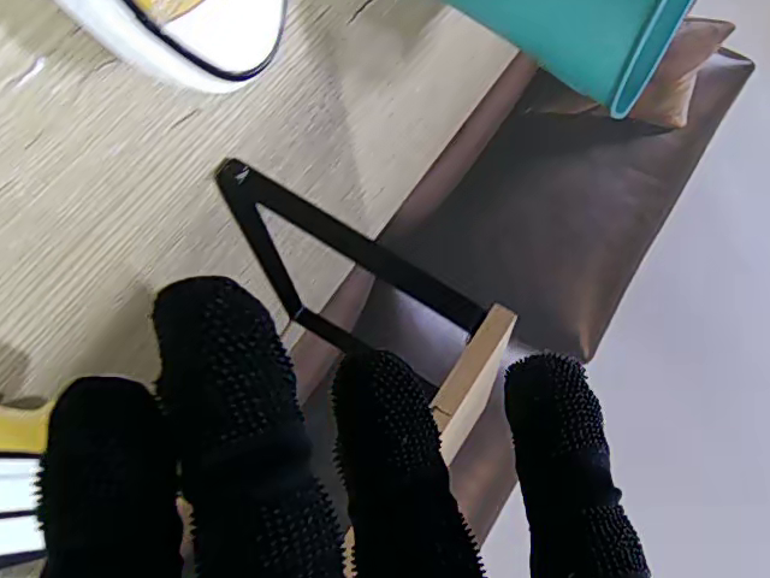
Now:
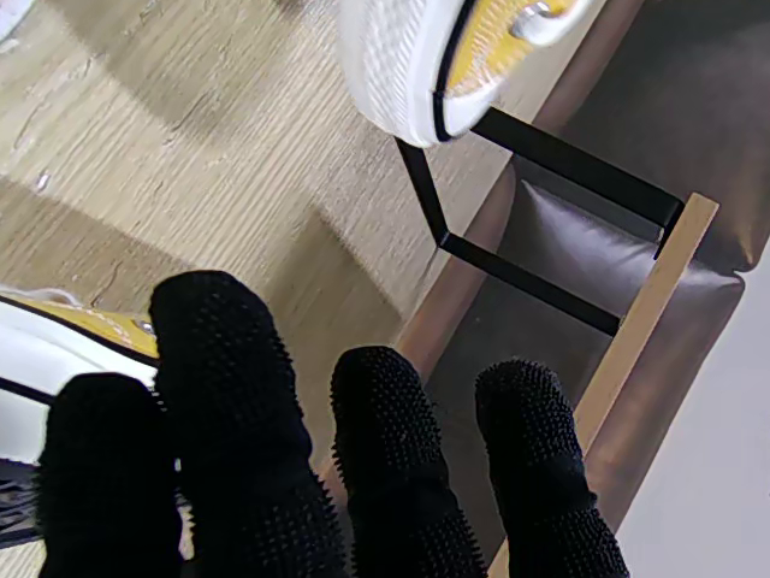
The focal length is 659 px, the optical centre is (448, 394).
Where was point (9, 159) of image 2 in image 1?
out of view
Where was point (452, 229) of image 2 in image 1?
[308, 304]
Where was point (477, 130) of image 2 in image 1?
[302, 229]
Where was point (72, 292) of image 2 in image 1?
out of view
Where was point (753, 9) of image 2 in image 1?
[604, 131]
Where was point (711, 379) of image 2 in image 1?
hidden
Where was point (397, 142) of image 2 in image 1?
[241, 227]
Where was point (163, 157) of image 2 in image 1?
out of view
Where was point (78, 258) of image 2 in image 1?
out of view
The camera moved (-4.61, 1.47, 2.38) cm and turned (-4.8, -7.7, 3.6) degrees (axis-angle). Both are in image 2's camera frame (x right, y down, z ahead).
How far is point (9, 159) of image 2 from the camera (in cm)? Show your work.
Same point in image 1: out of view, so can't triangulate
Estimated depth ≈ 16.5 cm
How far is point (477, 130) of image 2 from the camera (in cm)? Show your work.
Same point in image 1: (302, 229)
Lens distortion: small
With the camera's turn undone = (302, 229) rotated by (4.8, 7.7, -3.6) degrees = (379, 180)
Parallax in x = 379 - 477 = -98 px
Pixels from centre = 379 - 448 = -69 px
Depth = (focal length × move right - pixels from centre × move ahead) / parallax = (659 × (-4.61) - (-69) × 2.38) / (-98) = (-3037.99 - (-164.22)) / (-98) = -2873.77 / (-98) = 29.3 cm
